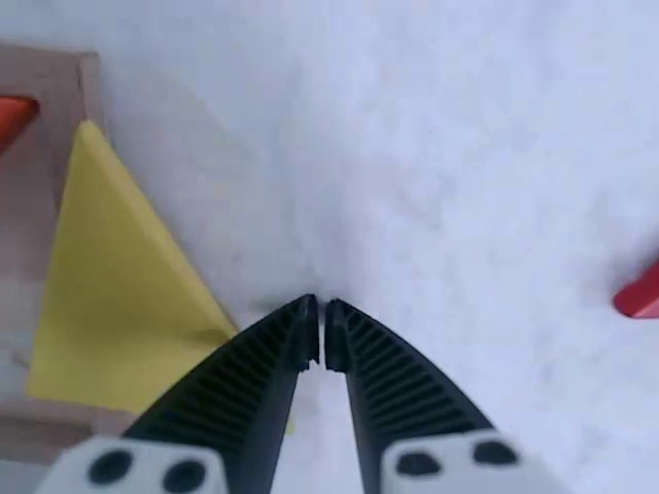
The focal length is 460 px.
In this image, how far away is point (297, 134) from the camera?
0.373ft

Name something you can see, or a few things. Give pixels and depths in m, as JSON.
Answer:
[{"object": "yellow triangle", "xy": [114, 289], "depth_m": 0.129}]

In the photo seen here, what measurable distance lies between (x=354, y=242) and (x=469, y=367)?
5.6 centimetres

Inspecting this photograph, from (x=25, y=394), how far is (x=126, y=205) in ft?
0.287

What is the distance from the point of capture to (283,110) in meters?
0.111

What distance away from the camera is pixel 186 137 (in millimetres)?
115

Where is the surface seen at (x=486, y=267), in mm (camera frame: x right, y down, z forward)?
(40, 5, 128)

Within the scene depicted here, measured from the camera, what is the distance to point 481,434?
8.1cm

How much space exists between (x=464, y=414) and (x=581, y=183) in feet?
0.218

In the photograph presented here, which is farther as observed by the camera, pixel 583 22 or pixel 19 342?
pixel 19 342

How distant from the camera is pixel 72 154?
111mm

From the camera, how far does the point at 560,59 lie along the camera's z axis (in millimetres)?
104

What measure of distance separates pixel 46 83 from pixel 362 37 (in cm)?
7.2

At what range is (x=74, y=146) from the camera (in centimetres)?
11.0

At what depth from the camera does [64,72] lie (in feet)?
0.341

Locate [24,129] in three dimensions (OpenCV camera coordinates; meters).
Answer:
(-0.076, -0.029, 0.112)

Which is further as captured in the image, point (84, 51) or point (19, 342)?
point (19, 342)
